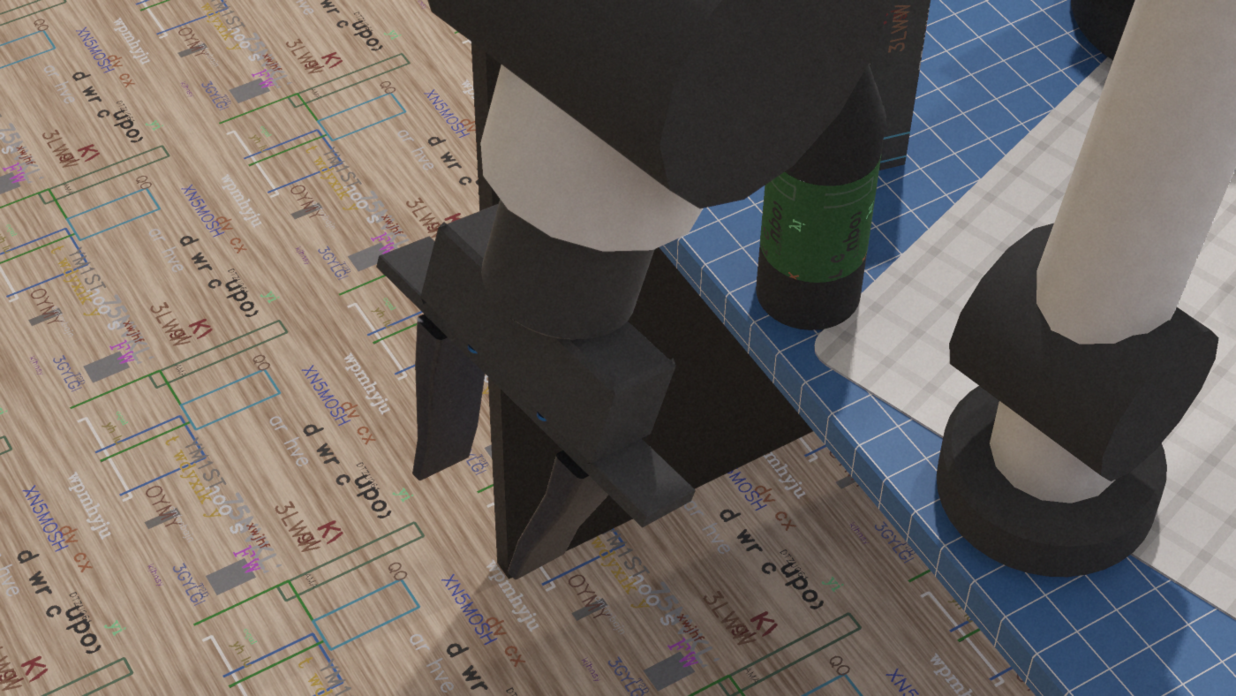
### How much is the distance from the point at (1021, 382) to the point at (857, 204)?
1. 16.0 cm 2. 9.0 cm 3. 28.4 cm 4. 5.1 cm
1

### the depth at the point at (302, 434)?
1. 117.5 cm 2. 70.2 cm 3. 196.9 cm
3

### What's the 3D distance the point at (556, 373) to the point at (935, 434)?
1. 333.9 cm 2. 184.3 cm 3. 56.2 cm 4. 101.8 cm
3

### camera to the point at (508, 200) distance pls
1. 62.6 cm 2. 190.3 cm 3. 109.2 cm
1

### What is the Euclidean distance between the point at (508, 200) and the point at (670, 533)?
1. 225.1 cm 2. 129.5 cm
2

